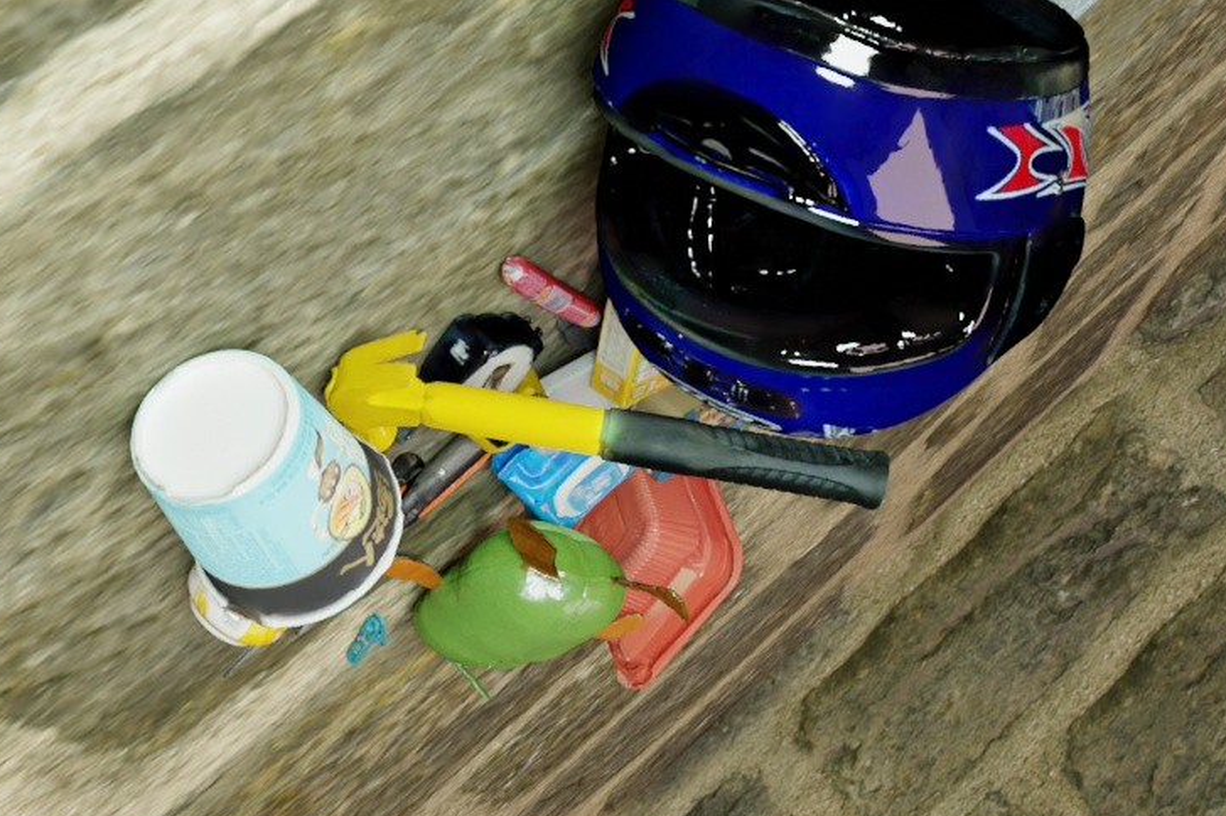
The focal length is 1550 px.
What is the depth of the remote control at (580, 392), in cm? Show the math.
Edge pixels: (574, 359), (558, 447)
True span parallel to the image plane ≈ 6.0 cm
Apparent span = √((574 − 558)² + (447 − 359)²) = 89 px
Depth = focal length × true span ÷ apparent span = 1550 × 6.0 ÷ 89 = 104.5 cm
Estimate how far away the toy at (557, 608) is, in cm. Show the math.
Edge pixels: (436, 653), (672, 589)
True span parallel to the image plane ≈ 17.7 cm
Apparent span = √((672 − 436)² + (653 − 589)²) = 245 px
Depth = focal length × true span ÷ apparent span = 1550 × 17.7 ÷ 245 = 112.0 cm
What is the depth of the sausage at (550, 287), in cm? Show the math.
Edge pixels: (502, 263), (599, 324)
True span parallel to the image plane ≈ 6.9 cm
Apparent span = √((599 − 502)² + (324 − 263)²) = 115 px
Depth = focal length × true span ÷ apparent span = 1550 × 6.9 ÷ 115 = 93.0 cm
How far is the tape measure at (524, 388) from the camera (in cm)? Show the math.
Edge pixels: (527, 369), (505, 448)
True span parallel to the image plane ≈ 5.1 cm
Apparent span = √((527 − 505)² + (448 − 369)²) = 82 px
Depth = focal length × true span ÷ apparent span = 1550 × 5.1 ÷ 82 = 96.4 cm
